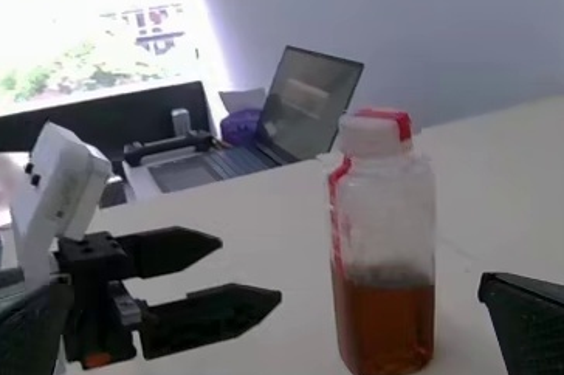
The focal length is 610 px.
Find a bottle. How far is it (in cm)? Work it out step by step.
Location: (385, 268)
Edges: (332, 247), (434, 243)
Apparent size = √((434 − 332)² + (247 − 243)²) = 102 px
Physical size ≈ 5.7 cm
Depth = focal length × physical size / apparent size = 610 × 5.7 / 102 = 34.1 cm
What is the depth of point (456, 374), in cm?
36.6
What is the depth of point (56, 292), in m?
0.098
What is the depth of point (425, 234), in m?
0.339
